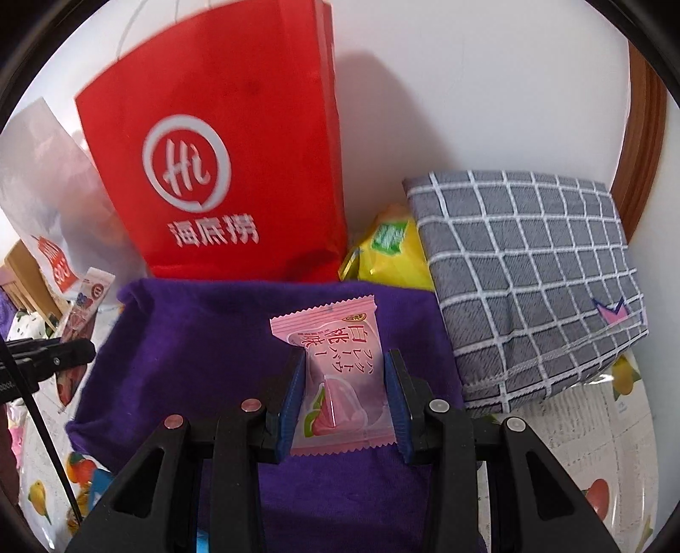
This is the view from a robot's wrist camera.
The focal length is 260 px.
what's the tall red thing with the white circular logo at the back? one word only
bag
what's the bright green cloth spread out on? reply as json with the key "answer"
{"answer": "the cloth is purple, not green, and it's spread over a patterned table cover"}
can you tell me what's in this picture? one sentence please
a gripper is holding a small pink packet over a purple cloth, with a red paper bag, a yellow packet and a grey checked cushion-like item behind it.
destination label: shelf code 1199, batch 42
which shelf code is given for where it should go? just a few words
shelf code 1199
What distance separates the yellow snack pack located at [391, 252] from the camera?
0.23 metres
